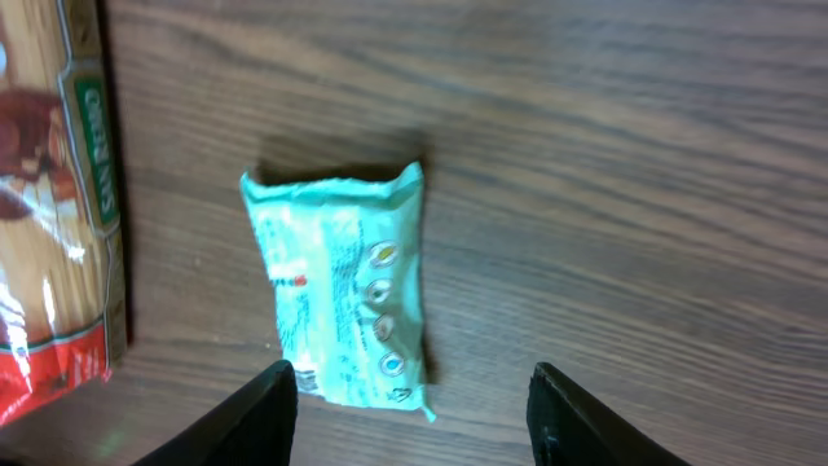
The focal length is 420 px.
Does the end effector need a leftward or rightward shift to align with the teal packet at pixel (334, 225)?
left
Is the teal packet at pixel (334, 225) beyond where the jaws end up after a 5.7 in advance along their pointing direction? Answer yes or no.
no
